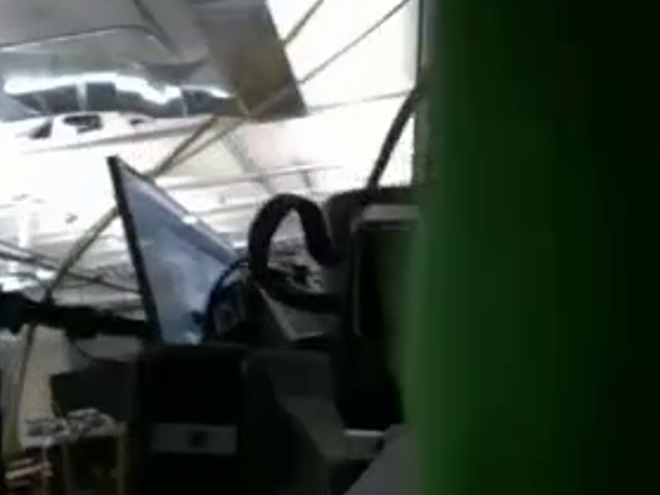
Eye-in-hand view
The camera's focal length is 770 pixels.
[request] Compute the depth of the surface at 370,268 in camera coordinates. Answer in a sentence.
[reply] The camera sees the surface at 370,268 at a depth of 0.3 m.
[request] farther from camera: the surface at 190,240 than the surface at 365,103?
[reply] No
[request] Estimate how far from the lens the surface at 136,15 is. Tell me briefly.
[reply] The surface at 136,15 sits 3.9 m from the camera.
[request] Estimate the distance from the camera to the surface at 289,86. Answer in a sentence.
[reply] The surface at 289,86 appears at a camera distance of 4.2 m.
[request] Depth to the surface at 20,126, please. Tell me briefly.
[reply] The surface at 20,126 sits 4.2 m from the camera.
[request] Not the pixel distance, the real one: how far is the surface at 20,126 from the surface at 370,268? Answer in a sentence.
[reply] A straight line from the surface at 20,126 to the surface at 370,268 would be 4.3 m long.
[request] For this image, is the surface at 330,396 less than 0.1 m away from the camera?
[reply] No
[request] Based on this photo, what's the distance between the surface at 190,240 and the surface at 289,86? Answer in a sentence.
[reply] The surface at 190,240 and the surface at 289,86 sit about 3.0 m from each other.
